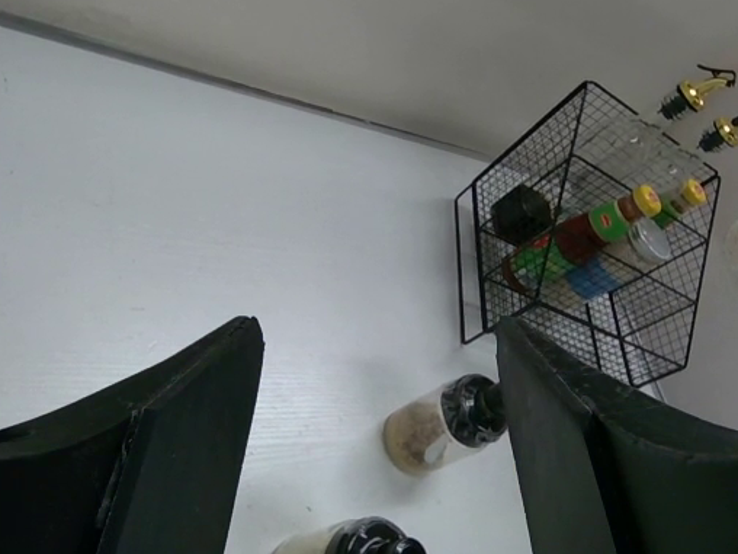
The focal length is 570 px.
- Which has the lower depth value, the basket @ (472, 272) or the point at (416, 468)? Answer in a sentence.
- Looking at the basket @ (472, 272) and the point at (416, 468), the camera sits closer to the point at (416, 468).
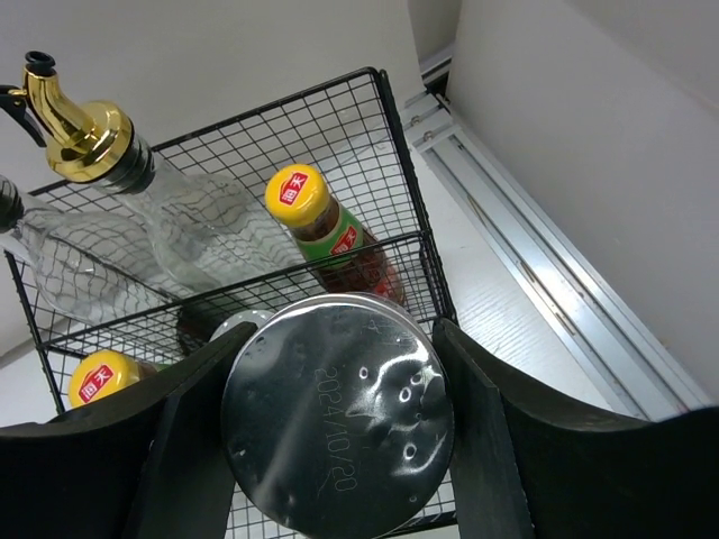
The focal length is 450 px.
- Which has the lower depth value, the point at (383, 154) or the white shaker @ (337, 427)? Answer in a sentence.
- Looking at the point at (383, 154) and the white shaker @ (337, 427), the camera sits closer to the white shaker @ (337, 427).
